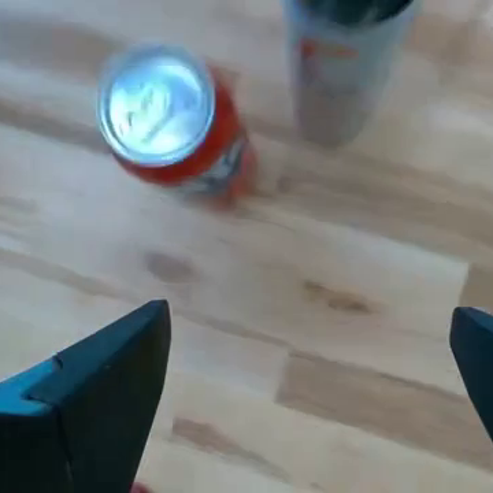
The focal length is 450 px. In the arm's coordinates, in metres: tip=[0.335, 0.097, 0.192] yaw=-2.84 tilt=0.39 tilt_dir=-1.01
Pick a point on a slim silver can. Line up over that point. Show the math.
Slim silver can: at (347, 62)
Spot straight below the gripper: (326, 277)
Gap right in the picture ≈ 0.008 m
Gap up in the picture ≈ 0.098 m
Picture right, in the arm's axes = (cos(yaw), sin(yaw)) = (cos(-2.84), sin(-2.84)) = (-0.955, -0.297)
Picture up, in the arm's axes = (-sin(yaw), cos(yaw)) = (0.297, -0.955)
Move = gap right · picture right + gap up · picture up = 0.008 · (-0.955, -0.297) + 0.098 · (0.297, -0.955) = (0.021, -0.096) m
Target = tip + move = (0.335, 0.097) + (0.021, -0.096) = (0.356, 0.001) m
Distance to move = √(0.021² + (-0.096)²) = 0.098 m
Lined up to begin with (within 0.02 m)? 0.098 ≥ 0.02, so no
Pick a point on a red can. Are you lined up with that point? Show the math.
Red can: at (169, 115)
Spot straight below the gripper: (326, 277)
Gap right in the picture ≈ -0.070 m
Gap up in the picture ≈ 0.078 m
Picture right, in the arm's axes = (cos(yaw), sin(yaw)) = (cos(-2.84), sin(-2.84)) = (-0.955, -0.297)
Picture up, in the arm's axes = (-sin(yaw), cos(yaw)) = (0.297, -0.955)
Move = gap right · picture right + gap up · picture up = -0.070 · (-0.955, -0.297) + 0.078 · (0.297, -0.955) = (0.090, -0.054) m
Target = tip + move = (0.335, 0.097) + (0.090, -0.054) = (0.425, 0.043) m
Distance to move = √(0.090² + (-0.054)²) = 0.105 m
Lined up (within 0.02 m)? 0.105 ≥ 0.02, so no
